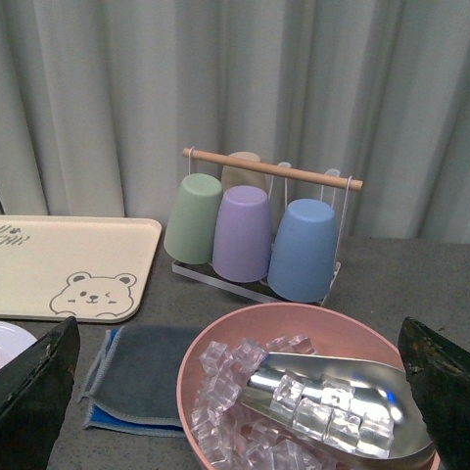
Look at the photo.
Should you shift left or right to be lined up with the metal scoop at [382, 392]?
Right.
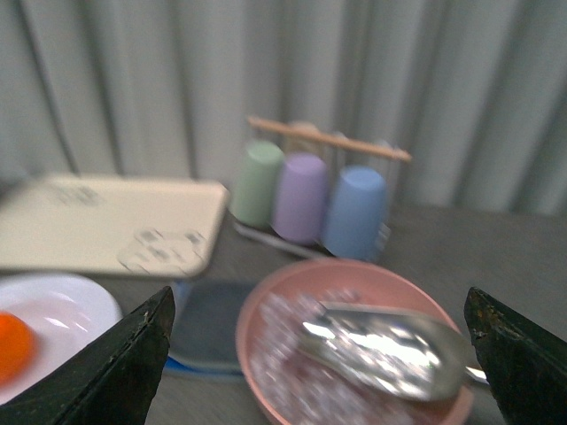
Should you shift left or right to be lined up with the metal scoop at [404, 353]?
Right.
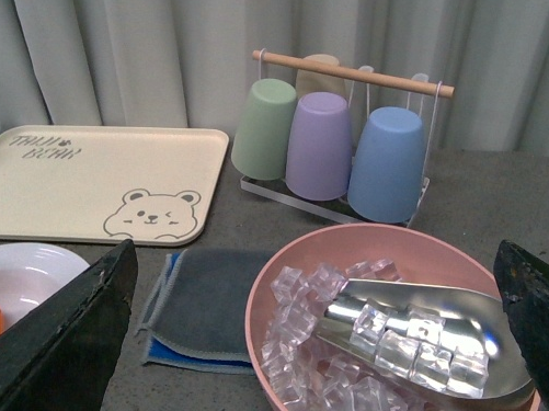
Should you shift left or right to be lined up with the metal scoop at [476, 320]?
Right.
